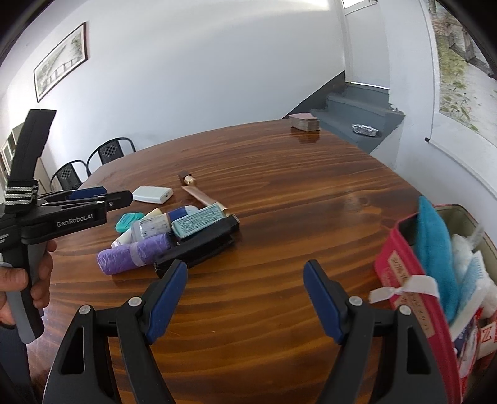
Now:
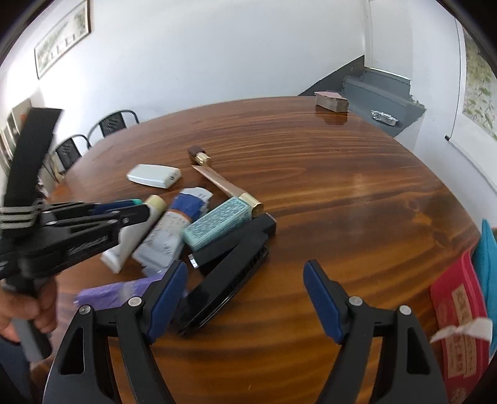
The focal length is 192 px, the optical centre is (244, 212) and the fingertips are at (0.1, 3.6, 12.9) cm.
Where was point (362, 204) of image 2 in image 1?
[311, 203]
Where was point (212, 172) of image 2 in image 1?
[196, 190]
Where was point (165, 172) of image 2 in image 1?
[160, 191]
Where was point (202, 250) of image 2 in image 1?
[184, 239]
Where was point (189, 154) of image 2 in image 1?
[179, 178]
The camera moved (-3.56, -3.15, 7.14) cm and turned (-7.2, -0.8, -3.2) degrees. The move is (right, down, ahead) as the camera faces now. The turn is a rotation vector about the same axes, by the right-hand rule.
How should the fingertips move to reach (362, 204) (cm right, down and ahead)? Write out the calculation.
In image 1: (311, 203)
Lens distortion: too large to triangulate
Estimated depth ≈ 20.0 cm
Right of the camera ≈ 14.2 cm
Down from the camera ≈ -1.0 cm
From the fingertips = (right, down, depth) − fingertips = (14.2, -1.0, 20.0) − (0.1, 3.6, 12.9) = (14.1, -4.6, 7.1) cm
Is that point where the fingertips would close? no
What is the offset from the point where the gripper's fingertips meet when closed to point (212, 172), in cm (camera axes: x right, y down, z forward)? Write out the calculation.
In image 1: (196, 190)
Lens distortion: too large to triangulate
Estimated depth ≈ 24.9 cm
Right of the camera ≈ -4.4 cm
Down from the camera ≈ -5.4 cm
From the fingertips = (right, down, depth) − fingertips = (-4.4, -5.4, 24.9) − (0.1, 3.6, 12.9) = (-4.5, -9.0, 12.0) cm
Is that point where the fingertips would close? no
